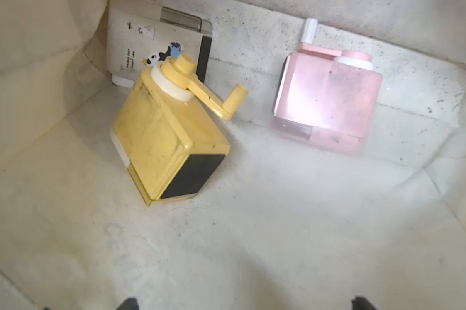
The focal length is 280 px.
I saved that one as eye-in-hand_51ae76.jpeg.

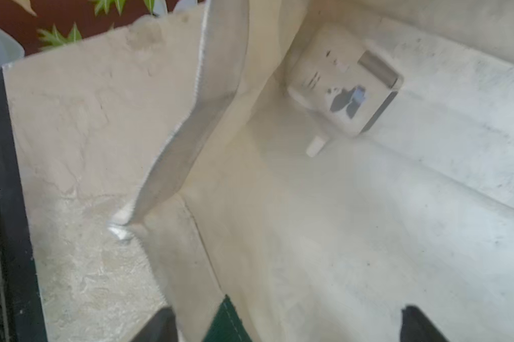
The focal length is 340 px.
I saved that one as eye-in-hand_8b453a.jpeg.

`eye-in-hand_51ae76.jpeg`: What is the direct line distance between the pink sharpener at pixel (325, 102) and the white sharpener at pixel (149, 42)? Somewhere around 5.9in.
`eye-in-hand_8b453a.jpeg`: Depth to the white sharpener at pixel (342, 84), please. Approximately 11.0in.
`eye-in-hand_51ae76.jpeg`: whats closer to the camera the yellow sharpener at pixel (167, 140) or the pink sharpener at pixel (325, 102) The yellow sharpener is nearer the lens.
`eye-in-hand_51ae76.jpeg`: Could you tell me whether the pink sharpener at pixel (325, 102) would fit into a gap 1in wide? No.
